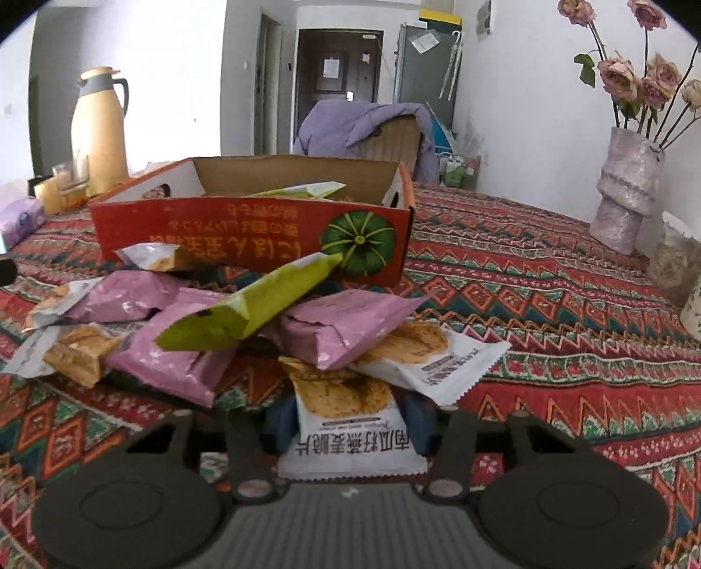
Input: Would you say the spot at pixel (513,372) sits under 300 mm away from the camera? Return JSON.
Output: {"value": true}
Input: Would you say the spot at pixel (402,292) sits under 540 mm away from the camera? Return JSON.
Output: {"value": true}
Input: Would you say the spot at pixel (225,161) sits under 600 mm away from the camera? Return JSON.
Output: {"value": true}
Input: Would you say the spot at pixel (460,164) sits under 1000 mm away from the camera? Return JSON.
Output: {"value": false}
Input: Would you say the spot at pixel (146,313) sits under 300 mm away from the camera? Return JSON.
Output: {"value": true}
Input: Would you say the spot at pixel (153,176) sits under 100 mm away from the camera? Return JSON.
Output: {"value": false}
